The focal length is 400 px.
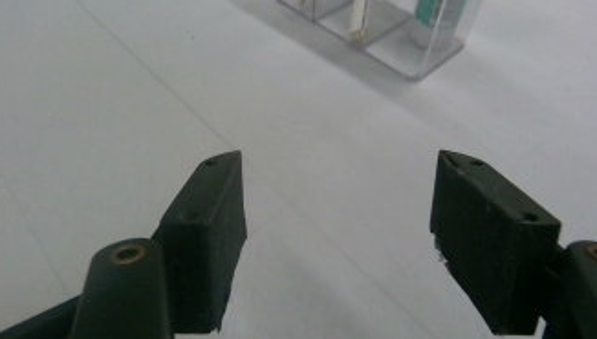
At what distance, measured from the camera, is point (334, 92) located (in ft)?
0.747

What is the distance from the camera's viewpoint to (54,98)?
0.736 ft

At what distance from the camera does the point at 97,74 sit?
0.237m

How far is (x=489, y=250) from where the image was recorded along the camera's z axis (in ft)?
0.253

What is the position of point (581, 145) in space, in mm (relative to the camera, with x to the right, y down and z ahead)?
(149, -13, 206)

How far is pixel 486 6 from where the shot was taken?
0.283 meters

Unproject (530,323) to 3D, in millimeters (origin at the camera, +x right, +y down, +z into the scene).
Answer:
(43, 29, 74)

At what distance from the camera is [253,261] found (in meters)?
0.167

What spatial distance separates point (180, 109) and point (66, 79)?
76mm

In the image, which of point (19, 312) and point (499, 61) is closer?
point (19, 312)

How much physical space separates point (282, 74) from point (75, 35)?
0.469 feet

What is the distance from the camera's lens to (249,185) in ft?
0.621

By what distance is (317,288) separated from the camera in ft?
0.526

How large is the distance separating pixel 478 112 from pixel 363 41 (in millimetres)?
80

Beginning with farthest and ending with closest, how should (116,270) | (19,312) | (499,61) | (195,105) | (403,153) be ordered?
(499,61), (195,105), (403,153), (19,312), (116,270)

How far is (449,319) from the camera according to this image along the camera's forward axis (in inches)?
6.05

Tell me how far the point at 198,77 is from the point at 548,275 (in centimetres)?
20.8

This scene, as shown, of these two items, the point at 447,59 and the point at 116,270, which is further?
the point at 447,59

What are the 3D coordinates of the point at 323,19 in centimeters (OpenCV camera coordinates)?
(1.6, -9.8, 25.7)

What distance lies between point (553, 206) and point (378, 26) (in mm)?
130

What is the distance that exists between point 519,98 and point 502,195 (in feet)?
0.586

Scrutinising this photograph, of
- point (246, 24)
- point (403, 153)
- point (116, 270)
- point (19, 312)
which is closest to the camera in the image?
point (116, 270)
